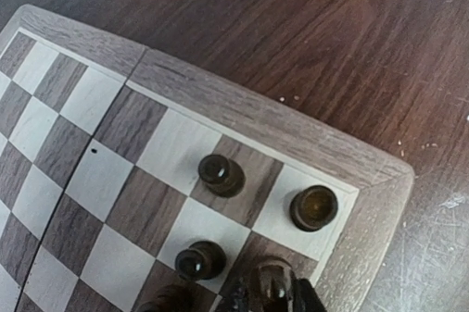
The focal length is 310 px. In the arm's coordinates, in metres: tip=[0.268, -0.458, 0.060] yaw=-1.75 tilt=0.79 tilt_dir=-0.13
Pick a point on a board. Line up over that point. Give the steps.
Board: at (89, 126)
Spot straight below the gripper: (271, 291)
Error right in the image ~ -0.092 m
Error up in the image ~ 0.067 m
Image right, in the arm's axes = (cos(yaw), sin(yaw)) = (cos(-1.75), sin(-1.75)) = (-0.178, -0.984)
Image up, in the arm's axes = (-sin(yaw), cos(yaw)) = (0.984, -0.178)
Move = error right * image right + error up * image up = -0.092 * (-0.178, -0.984) + 0.067 * (0.984, -0.178) = (0.082, 0.079) m
New position = tip + move = (0.268, -0.458) + (0.082, 0.079) = (0.350, -0.379) m
Length of the move = sqrt(0.082**2 + 0.079**2) = 0.114 m
Already lined up (within 0.02 m)? 0.114 >= 0.02, so no
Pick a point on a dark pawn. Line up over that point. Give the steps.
Dark pawn: at (200, 262)
Spot straight below the gripper: (271, 291)
Error right in the image ~ -0.023 m
Error up in the image ~ 0.009 m
Image right, in the arm's axes = (cos(yaw), sin(yaw)) = (cos(-1.75), sin(-1.75)) = (-0.178, -0.984)
Image up, in the arm's axes = (-sin(yaw), cos(yaw)) = (0.984, -0.178)
Move = error right * image right + error up * image up = -0.023 * (-0.178, -0.984) + 0.009 * (0.984, -0.178) = (0.013, 0.021) m
New position = tip + move = (0.268, -0.458) + (0.013, 0.021) = (0.281, -0.437) m
Length of the move = sqrt(0.013**2 + 0.021**2) = 0.025 m
Already lined up (within 0.02 m)? 0.025 >= 0.02, so no
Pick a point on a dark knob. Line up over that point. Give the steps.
Dark knob: at (313, 206)
Spot straight below the gripper: (271, 291)
Error right in the image ~ 0.013 m
Error up in the image ~ 0.028 m
Image right, in the arm's axes = (cos(yaw), sin(yaw)) = (cos(-1.75), sin(-1.75)) = (-0.178, -0.984)
Image up, in the arm's axes = (-sin(yaw), cos(yaw)) = (0.984, -0.178)
Move = error right * image right + error up * image up = 0.013 * (-0.178, -0.984) + 0.028 * (0.984, -0.178) = (0.025, -0.018) m
New position = tip + move = (0.268, -0.458) + (0.025, -0.018) = (0.293, -0.476) m
Length of the move = sqrt(0.025**2 + (-0.018)**2) = 0.031 m
Already lined up (within 0.02 m)? 0.031 >= 0.02, so no
